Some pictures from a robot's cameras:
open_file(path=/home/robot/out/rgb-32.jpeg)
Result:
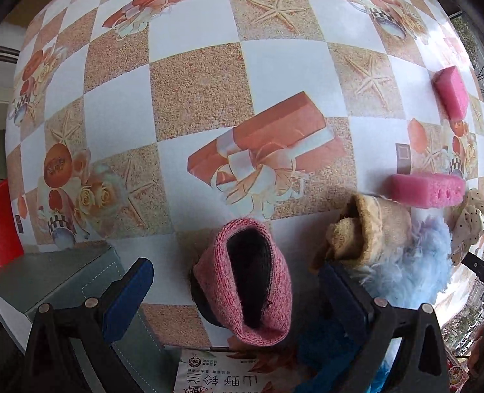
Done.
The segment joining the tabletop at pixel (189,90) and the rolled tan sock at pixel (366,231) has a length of 13.7 cm.
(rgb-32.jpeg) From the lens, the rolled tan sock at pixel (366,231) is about 9.3 cm away.
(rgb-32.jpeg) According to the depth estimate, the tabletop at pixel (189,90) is 11.2 cm from the camera.
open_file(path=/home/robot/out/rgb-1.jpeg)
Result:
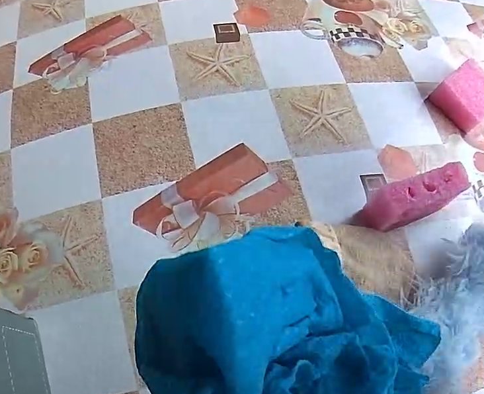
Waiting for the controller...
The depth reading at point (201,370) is 7.6 cm.
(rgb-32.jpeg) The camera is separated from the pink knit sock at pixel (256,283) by 8.2 cm.
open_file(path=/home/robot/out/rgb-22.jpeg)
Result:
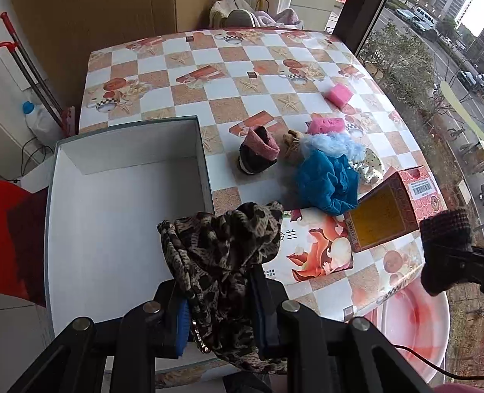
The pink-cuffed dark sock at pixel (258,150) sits 33.7 cm from the camera.
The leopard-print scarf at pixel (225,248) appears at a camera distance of 9.0 cm.
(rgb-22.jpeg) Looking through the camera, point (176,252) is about 8.5 cm away.
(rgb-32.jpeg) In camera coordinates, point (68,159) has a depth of 11.9 cm.
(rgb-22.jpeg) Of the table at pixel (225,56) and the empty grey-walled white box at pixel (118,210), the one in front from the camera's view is the empty grey-walled white box.
